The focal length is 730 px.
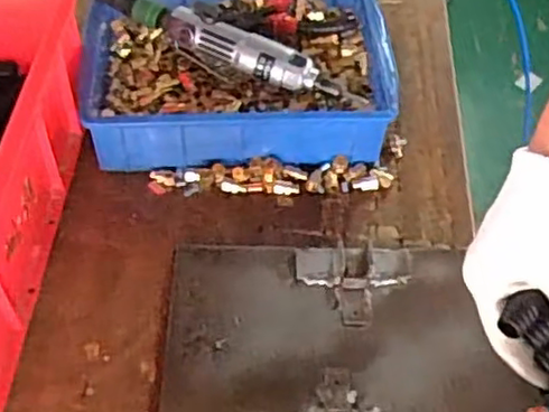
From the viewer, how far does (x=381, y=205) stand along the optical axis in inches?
27.48

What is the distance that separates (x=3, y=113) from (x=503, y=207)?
17.64 inches

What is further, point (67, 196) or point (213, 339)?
point (67, 196)

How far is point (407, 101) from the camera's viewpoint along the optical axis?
0.770 meters

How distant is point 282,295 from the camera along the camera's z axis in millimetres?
625

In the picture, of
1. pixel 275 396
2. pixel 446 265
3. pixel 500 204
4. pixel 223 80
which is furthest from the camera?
pixel 223 80

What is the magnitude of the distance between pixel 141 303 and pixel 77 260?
7.3 cm

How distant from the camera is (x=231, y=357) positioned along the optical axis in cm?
59.0

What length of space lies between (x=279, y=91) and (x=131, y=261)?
0.695ft

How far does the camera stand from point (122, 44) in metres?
0.733

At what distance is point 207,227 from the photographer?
67.4 cm

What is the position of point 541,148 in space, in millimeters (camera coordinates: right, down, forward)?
(161, -35, 434)

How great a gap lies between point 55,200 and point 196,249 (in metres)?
0.142

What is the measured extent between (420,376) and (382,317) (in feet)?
0.184

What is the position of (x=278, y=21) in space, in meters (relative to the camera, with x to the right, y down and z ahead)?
(0.004, -0.186, 0.718)

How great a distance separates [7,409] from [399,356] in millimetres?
307

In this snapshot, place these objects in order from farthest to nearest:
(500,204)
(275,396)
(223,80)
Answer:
(223,80)
(275,396)
(500,204)

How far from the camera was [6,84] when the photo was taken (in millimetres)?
692

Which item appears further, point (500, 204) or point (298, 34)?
point (298, 34)

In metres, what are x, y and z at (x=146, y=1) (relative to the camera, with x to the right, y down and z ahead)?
(-0.127, -0.202, 0.704)

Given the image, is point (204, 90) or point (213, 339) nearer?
point (213, 339)

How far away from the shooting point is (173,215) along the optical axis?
679 millimetres

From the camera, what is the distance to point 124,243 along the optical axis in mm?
659
